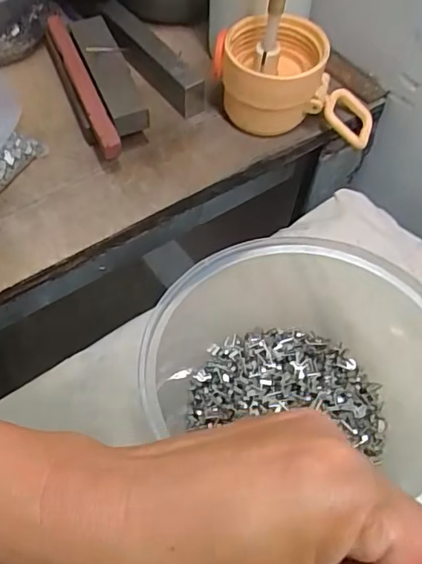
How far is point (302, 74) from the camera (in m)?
0.308
